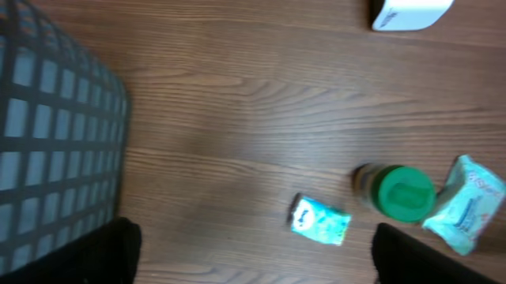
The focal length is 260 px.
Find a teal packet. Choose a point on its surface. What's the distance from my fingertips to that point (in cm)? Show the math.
Where the fingertips would meet: at (251, 233), depth ≈ 9.5 cm
Teal packet: at (319, 221), depth ≈ 35.1 cm
Forward = object depth − fingertip depth = 35.1 − 9.5 = 25.6 cm
Right of the fingertips ≈ 9.0 cm
Down from the fingertips ≈ 7.4 cm
Distance = √(forward² + right² + down²) = √(25.6² + 9.0² + 7.4²) = 28.1 cm
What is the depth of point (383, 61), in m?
0.39
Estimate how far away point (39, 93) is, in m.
0.19
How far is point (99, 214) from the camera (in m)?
0.32
